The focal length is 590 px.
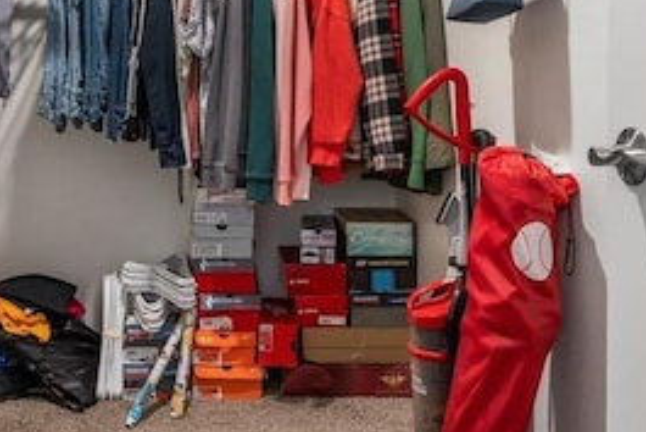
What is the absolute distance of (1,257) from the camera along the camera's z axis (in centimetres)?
237

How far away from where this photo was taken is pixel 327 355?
7.64 feet

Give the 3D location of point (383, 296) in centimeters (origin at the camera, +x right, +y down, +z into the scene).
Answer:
(19, 26, 233)

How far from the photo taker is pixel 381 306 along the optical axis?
2339 mm

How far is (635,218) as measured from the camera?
91 centimetres

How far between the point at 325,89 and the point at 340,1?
0.99 feet

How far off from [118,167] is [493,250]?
167 cm

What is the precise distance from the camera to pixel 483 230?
50.3 inches

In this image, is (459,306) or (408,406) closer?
(459,306)

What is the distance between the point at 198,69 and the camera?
195 cm

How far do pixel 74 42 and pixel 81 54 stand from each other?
0.05 meters

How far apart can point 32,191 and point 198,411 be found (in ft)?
3.60

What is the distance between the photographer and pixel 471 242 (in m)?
1.31

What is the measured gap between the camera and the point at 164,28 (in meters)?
1.90

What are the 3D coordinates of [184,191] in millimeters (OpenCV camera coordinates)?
(-601, -112, 2456)

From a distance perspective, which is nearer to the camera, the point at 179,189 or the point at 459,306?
the point at 459,306

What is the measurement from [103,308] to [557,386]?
1.58 m

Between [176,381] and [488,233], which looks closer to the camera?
[488,233]

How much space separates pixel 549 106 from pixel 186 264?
1.55m

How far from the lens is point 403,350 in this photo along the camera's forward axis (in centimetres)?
237

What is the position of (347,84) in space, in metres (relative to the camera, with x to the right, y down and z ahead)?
(0.07, -0.44, 1.93)
